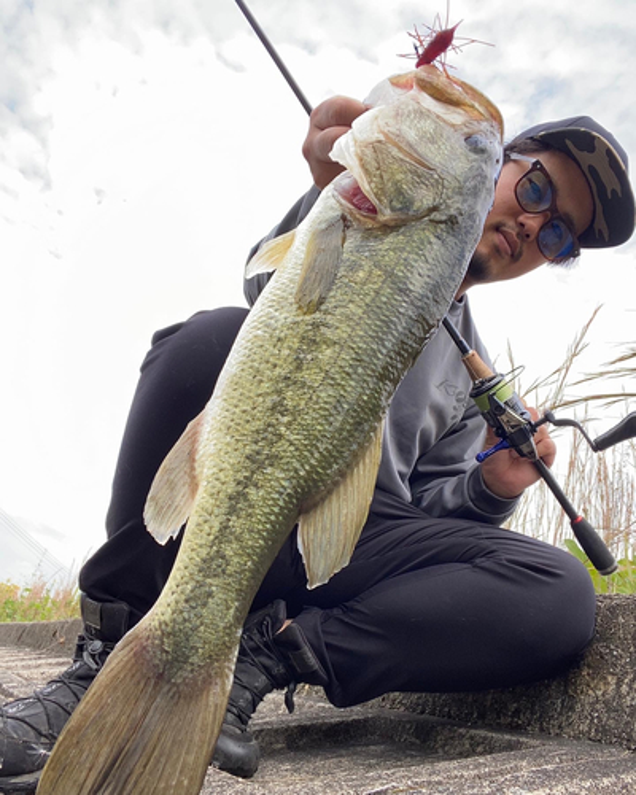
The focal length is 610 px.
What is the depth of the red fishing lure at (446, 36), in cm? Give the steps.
Opposite edges: (401, 57), (493, 45)
True span ≈ 7.2 cm
Span in the image = √((493 - 401)² + (57 - 45)²) = 93 px
Distance from the camera = focal length · true span / span in the image = 610 · 7.2 / 93 = 47.2 cm
